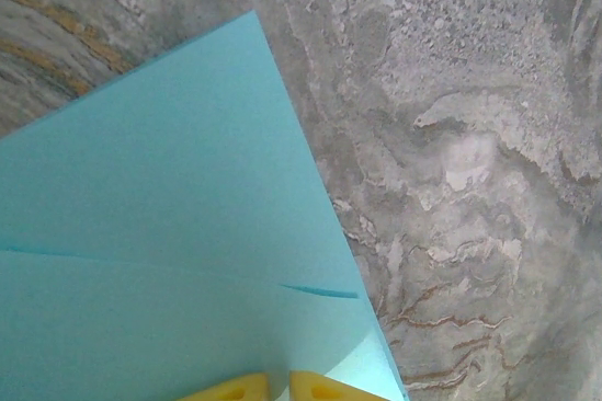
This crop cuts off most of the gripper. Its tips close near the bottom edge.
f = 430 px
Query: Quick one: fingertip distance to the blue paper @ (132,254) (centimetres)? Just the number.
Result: 4.5
